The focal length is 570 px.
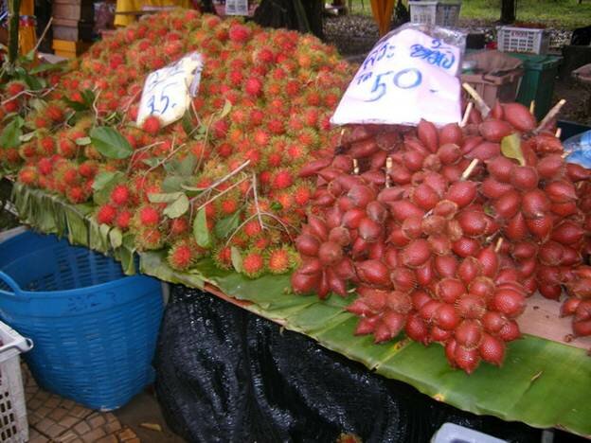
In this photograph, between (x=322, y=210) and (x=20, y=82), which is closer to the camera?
(x=322, y=210)

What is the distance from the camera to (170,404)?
6.70ft

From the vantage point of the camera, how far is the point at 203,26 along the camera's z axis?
7.97ft

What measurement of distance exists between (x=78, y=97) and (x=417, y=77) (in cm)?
164

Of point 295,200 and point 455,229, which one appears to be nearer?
point 455,229

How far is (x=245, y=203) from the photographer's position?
5.22ft

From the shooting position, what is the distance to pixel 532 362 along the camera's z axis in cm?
117

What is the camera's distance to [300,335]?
1.65 metres

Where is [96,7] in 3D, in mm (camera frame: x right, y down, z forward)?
(-1842, -1983, 5258)

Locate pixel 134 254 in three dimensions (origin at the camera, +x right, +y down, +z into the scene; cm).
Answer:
(-52, 11, 183)

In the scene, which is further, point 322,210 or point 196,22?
point 196,22

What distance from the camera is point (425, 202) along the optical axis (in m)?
1.14

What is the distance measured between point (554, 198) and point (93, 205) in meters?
1.51

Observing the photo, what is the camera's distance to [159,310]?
219 cm

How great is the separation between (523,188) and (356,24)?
15.4m

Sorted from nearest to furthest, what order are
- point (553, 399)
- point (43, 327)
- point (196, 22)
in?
point (553, 399) → point (43, 327) → point (196, 22)

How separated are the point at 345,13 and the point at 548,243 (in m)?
18.3

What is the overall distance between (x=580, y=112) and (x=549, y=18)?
35.8ft

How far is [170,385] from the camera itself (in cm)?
201

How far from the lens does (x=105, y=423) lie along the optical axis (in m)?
2.22

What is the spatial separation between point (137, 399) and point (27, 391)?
480mm

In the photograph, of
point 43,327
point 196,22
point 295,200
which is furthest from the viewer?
point 196,22

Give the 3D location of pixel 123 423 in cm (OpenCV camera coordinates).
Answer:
(-67, 79, 223)
